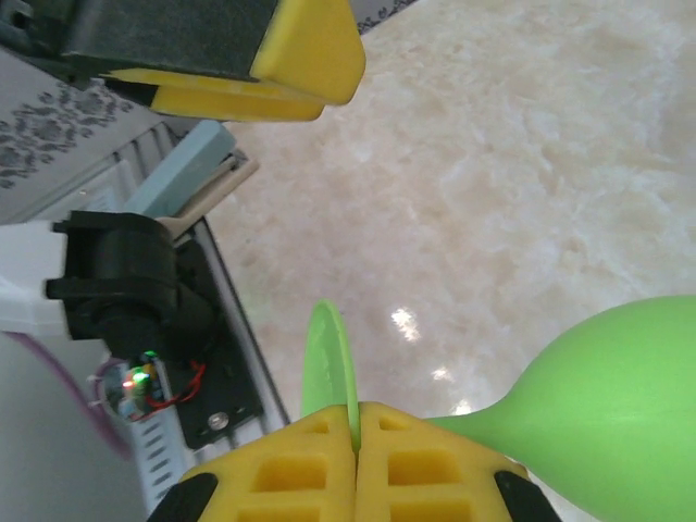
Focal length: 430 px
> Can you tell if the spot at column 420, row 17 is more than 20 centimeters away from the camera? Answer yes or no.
yes
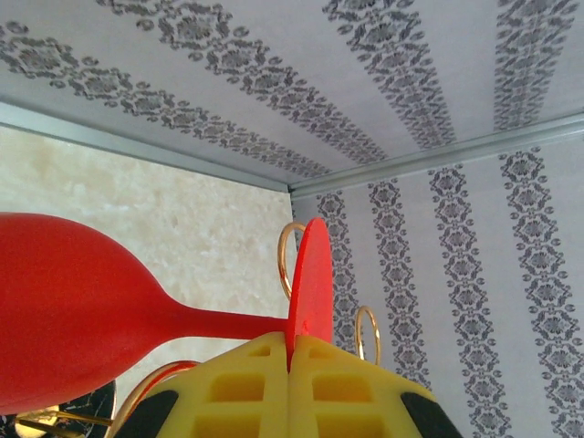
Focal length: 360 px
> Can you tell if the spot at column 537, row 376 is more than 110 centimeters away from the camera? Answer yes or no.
no
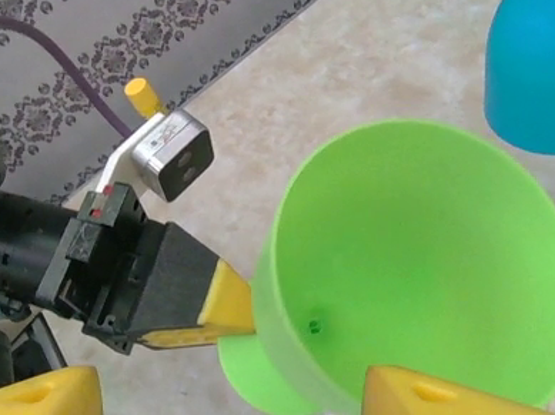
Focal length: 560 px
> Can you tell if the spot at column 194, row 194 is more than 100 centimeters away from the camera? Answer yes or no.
no
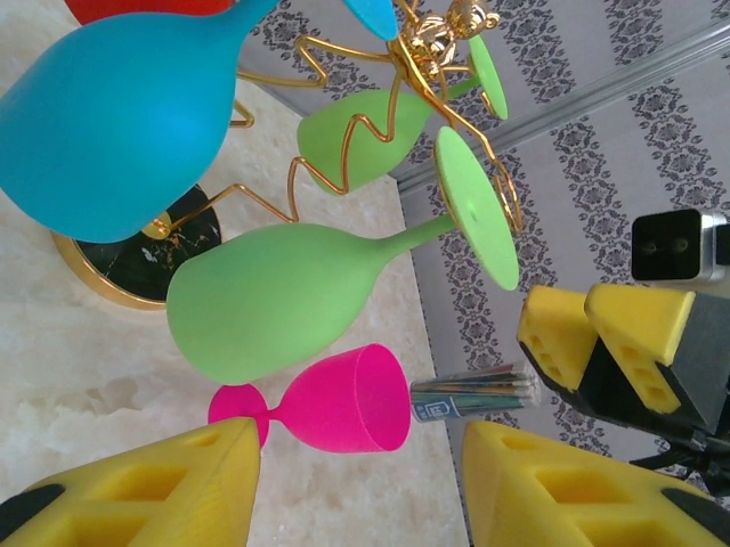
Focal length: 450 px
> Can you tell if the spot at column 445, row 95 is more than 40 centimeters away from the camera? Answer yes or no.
no
